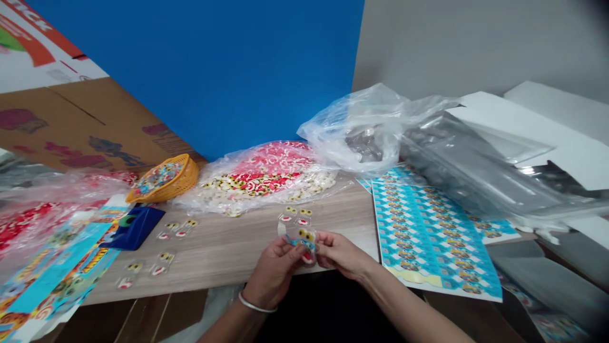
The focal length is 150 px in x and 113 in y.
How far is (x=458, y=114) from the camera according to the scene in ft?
1.666

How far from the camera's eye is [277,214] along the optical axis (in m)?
0.472

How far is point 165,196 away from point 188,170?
142 millimetres

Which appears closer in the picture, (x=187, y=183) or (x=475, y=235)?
(x=475, y=235)

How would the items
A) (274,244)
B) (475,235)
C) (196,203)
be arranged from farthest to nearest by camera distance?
(196,203) → (475,235) → (274,244)

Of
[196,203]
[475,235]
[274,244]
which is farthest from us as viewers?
[196,203]

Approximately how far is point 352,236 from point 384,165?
0.999 feet

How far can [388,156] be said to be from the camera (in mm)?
520

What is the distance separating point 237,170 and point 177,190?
210 mm

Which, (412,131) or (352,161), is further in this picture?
(412,131)

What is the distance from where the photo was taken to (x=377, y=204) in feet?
1.502

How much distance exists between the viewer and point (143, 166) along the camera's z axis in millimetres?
706

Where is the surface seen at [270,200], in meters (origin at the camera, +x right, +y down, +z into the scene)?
(-0.097, 0.127, 0.484)

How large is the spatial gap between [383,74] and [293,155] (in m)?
0.920

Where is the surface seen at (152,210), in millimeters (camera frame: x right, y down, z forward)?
(-520, 184, 521)

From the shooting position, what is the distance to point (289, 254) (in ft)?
0.815

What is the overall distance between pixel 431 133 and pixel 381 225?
1.413 feet

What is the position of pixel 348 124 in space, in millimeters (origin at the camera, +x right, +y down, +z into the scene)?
(174, -223, 534)

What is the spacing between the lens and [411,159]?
0.538 metres

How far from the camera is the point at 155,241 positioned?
463 mm

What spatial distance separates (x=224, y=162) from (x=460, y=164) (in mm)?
732

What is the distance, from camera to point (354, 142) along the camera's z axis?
613 millimetres

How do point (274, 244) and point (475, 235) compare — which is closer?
point (274, 244)
